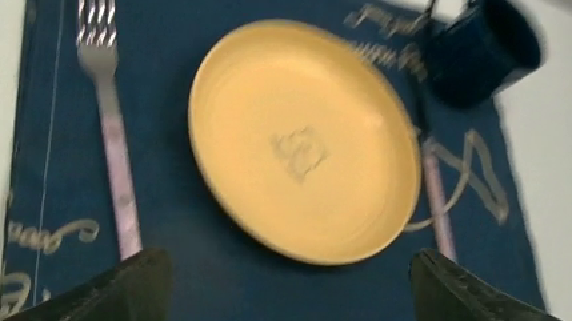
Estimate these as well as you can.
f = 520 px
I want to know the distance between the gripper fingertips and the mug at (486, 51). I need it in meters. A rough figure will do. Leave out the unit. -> 0.39
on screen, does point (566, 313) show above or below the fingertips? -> below
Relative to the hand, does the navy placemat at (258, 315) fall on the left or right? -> left
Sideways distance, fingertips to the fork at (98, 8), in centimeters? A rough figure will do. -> left 14
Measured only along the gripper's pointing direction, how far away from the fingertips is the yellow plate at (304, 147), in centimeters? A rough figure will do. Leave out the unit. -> 21
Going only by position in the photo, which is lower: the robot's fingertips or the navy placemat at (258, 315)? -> the navy placemat at (258, 315)
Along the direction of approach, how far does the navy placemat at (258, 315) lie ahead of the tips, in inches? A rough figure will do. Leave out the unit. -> 3
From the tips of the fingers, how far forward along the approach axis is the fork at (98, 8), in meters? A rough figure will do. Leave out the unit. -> 0.25
